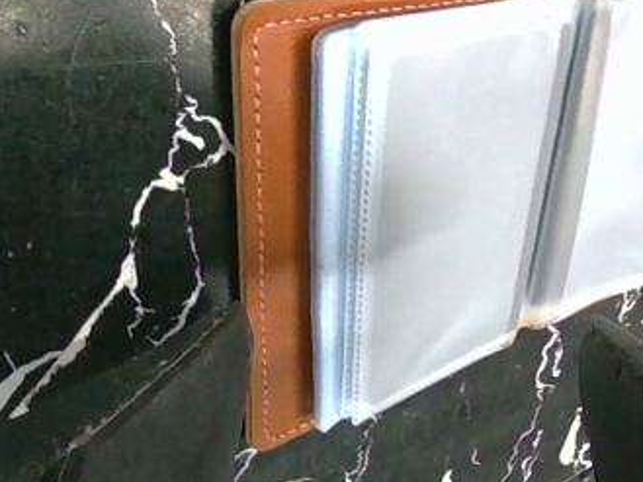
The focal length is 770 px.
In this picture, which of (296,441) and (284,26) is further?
(296,441)

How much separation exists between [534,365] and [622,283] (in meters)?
0.041

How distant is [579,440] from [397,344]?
0.152 metres

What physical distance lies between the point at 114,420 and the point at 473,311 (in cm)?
11.1

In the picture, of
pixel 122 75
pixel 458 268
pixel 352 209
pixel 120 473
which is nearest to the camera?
pixel 120 473

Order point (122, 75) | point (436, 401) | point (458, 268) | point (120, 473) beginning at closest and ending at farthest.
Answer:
1. point (120, 473)
2. point (122, 75)
3. point (458, 268)
4. point (436, 401)

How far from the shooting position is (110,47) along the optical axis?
0.124m

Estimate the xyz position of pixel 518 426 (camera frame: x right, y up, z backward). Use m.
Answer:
(0.067, -0.063, -0.256)

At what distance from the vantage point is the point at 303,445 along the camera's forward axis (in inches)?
7.71

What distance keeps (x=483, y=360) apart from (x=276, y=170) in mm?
110

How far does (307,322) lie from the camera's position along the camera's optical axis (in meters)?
0.166

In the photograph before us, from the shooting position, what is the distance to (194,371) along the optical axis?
0.390 ft

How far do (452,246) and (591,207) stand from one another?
1.92 inches

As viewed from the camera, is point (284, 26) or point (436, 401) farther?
point (436, 401)

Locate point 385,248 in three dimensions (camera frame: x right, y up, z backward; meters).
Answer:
(0.014, -0.002, -0.160)

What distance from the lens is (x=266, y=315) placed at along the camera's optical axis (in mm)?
160

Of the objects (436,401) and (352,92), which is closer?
(352,92)

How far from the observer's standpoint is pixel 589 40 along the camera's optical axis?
0.167m

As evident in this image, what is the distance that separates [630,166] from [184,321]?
121 millimetres

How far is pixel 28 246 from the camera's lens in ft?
0.434

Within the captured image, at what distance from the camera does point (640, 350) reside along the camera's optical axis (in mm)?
116

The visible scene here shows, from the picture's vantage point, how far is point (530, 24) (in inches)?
6.15

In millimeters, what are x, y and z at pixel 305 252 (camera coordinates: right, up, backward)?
(-3, -2, -156)
